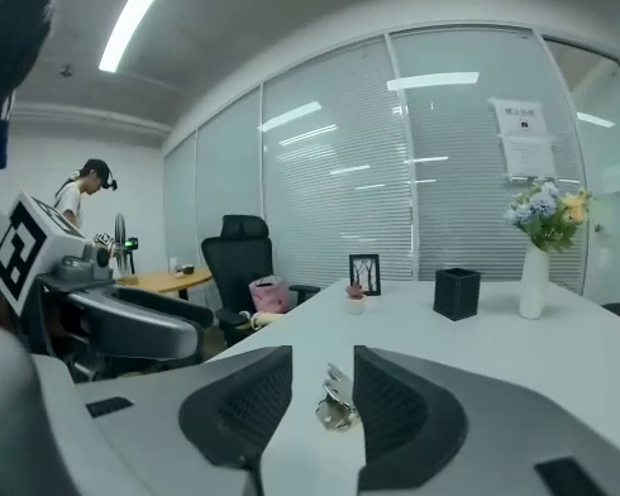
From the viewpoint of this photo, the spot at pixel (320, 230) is 1.25 m away.
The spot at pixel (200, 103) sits 1.89 m from the camera.
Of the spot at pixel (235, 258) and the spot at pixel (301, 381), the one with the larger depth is the spot at pixel (235, 258).
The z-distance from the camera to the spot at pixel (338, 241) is 1.19 m.
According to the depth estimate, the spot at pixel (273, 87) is 1.34 m from the camera.
